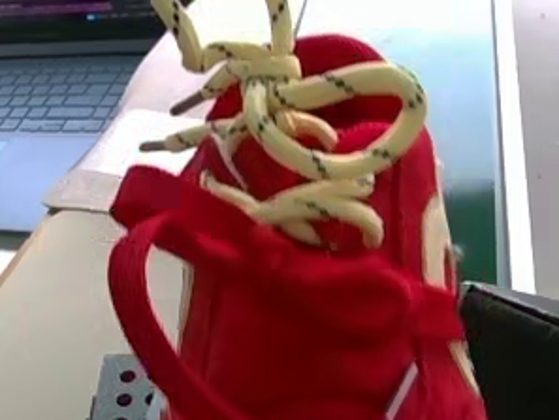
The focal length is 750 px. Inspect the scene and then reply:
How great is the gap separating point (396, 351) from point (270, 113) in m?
0.043

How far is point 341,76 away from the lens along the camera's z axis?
12.4 cm

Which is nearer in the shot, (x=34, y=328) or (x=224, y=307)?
(x=224, y=307)

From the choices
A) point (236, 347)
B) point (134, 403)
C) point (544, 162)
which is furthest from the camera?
point (544, 162)

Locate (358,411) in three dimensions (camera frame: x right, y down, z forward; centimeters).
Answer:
(1.2, 3.2, 11.8)

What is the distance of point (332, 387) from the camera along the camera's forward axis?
117 millimetres

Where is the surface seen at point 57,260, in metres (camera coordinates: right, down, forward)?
(-0.105, 0.024, 0.344)

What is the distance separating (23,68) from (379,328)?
2.119ft

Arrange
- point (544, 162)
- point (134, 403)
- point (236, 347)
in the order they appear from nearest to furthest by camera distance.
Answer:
point (236, 347) → point (134, 403) → point (544, 162)

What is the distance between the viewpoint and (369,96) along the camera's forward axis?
0.131 metres

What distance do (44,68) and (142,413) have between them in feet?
1.739

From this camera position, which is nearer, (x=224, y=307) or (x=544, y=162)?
(x=224, y=307)

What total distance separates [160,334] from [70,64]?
0.624 metres

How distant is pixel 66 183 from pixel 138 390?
0.618ft

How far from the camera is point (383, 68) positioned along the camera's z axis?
0.120 m

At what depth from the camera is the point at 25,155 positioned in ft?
1.884

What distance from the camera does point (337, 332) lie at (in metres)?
0.117

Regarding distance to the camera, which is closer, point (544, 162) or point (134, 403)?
point (134, 403)

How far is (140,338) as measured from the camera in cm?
10.9

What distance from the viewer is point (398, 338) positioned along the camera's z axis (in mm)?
121

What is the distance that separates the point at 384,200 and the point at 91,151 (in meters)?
0.318

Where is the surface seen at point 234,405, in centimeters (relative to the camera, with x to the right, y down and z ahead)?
(-0.7, 3.0, 11.4)

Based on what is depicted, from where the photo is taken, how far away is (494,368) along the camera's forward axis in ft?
0.336
